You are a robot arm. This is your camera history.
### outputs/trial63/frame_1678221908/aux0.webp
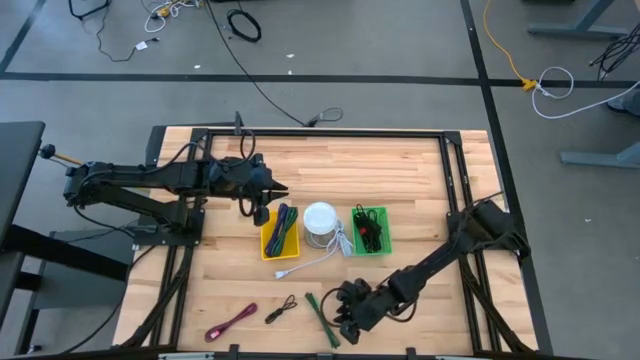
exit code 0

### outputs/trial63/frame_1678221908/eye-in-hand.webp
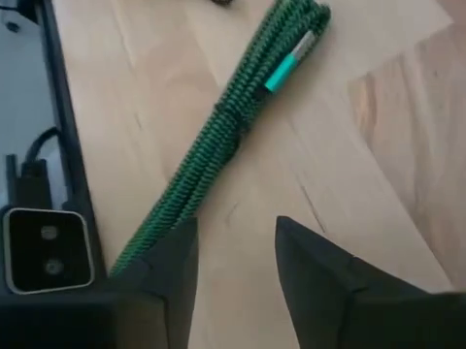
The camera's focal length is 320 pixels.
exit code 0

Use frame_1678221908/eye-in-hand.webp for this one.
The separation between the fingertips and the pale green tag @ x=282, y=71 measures 0.07 metres.
